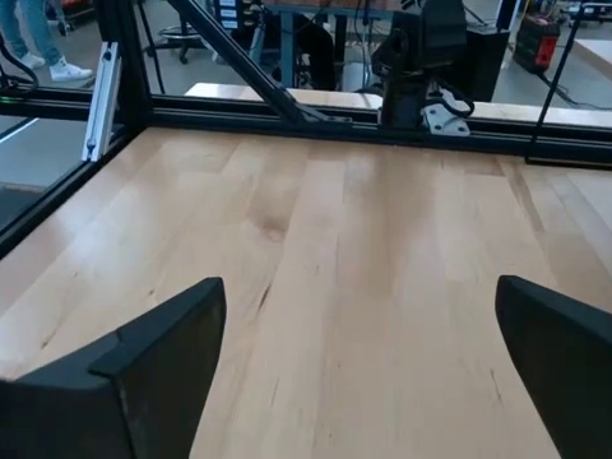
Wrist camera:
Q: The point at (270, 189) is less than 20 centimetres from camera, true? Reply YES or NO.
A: NO.
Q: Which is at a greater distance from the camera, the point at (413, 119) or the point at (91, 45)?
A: The point at (91, 45) is farther.
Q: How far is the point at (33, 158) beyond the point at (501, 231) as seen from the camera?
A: The point at (33, 158) is 171.9 centimetres farther back.
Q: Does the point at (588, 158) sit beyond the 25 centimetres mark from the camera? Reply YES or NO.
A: YES.
